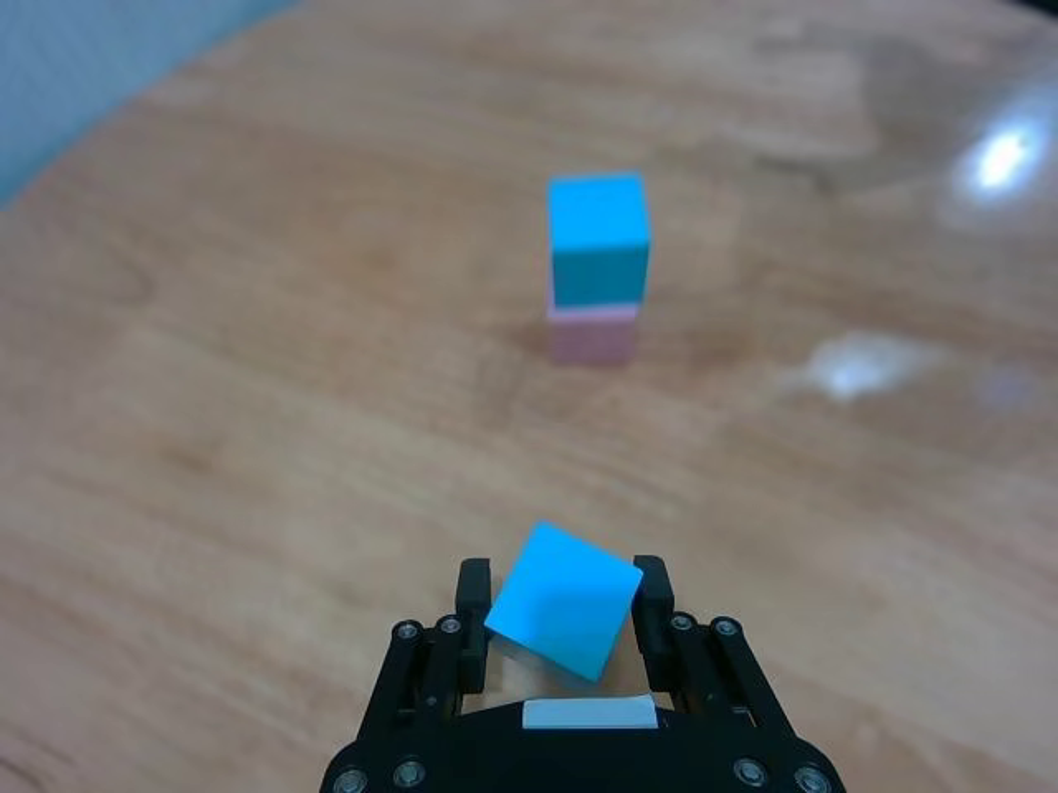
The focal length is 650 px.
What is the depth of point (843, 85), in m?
0.31
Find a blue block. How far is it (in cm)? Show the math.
Pixel: (564, 603)
Opposite edges: (511, 573), (620, 627)
Apparent span = sqrt((620 - 511)**2 + (627 - 573)**2) = 122 px
True span ~ 2.8 cm
Distance from the camera = focal length * true span / apparent span = 650 * 2.8 / 122 = 14.9 cm
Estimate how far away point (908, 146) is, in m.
0.29
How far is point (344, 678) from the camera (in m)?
0.20
